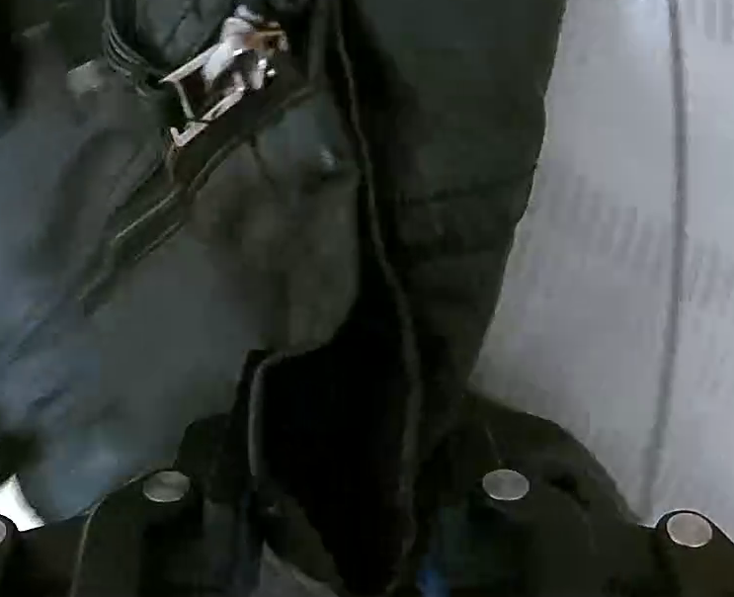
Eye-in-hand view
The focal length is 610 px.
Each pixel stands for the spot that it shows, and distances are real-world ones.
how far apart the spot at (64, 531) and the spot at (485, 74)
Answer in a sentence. Between the spot at (64, 531) and the spot at (485, 74), the distance is 3.4 inches.
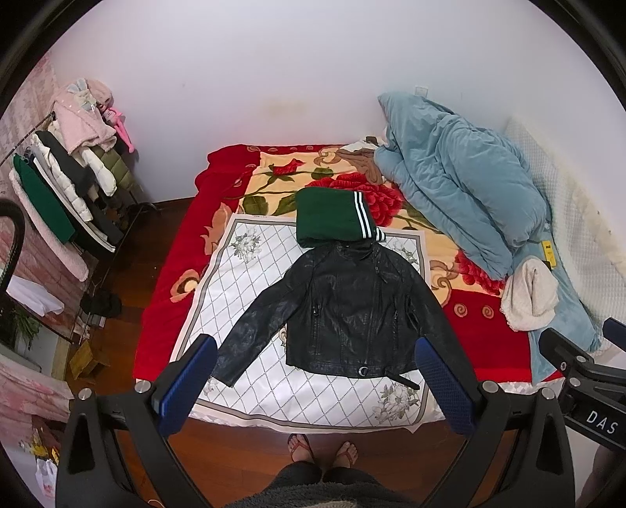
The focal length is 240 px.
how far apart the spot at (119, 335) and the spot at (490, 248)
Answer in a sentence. Between the spot at (119, 335) and the spot at (490, 248), the distance is 84.5 inches.
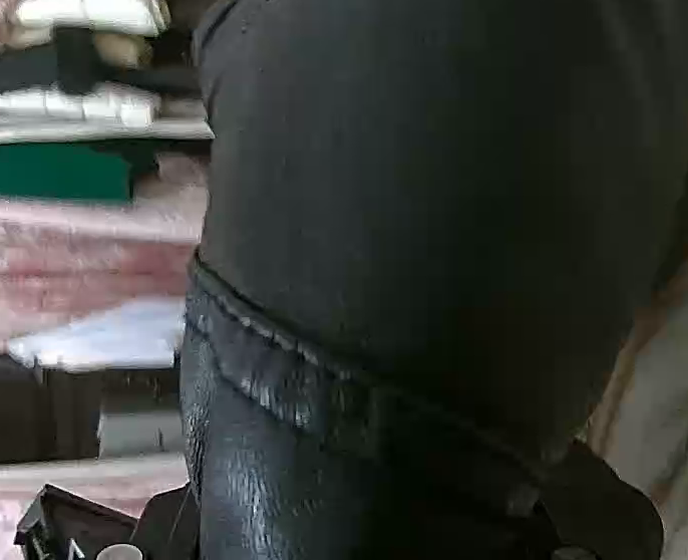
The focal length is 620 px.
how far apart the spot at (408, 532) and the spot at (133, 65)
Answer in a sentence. Between the spot at (408, 532) and the spot at (133, 65), the distance is 60.0 inches.
